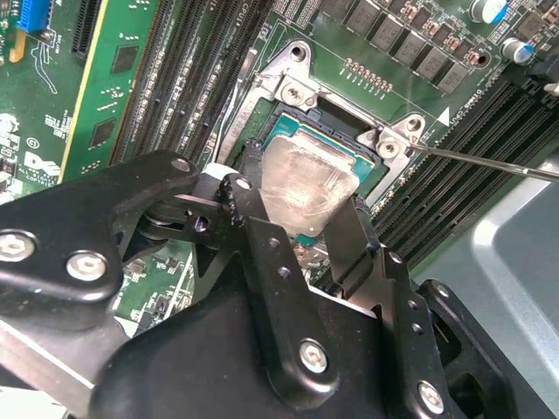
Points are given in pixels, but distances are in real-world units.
Input: Pixel column 505, row 16 and pixel column 134, row 318: distance?
Output: Roughly 9.5 in.
Input: is the camera less than 20 in away from pixel column 134, row 318
Yes or no?
Output: Yes.
Input: Depth-wise, pixel column 505, row 16 or pixel column 444, row 123: which comes first?
Output: Pixel column 505, row 16.
Input: Say the depth of pixel column 84, row 215.
Output: Roughly 2.7 in.
Input: between pixel column 394, row 178 and pixel column 221, row 223 which is further from camera
Output: Pixel column 394, row 178.
Input: i need the depth for pixel column 421, row 293
Output: Roughly 4.4 in.
Input: Pixel column 444, row 123 and pixel column 221, row 223: distance?
Output: Roughly 4.0 in.
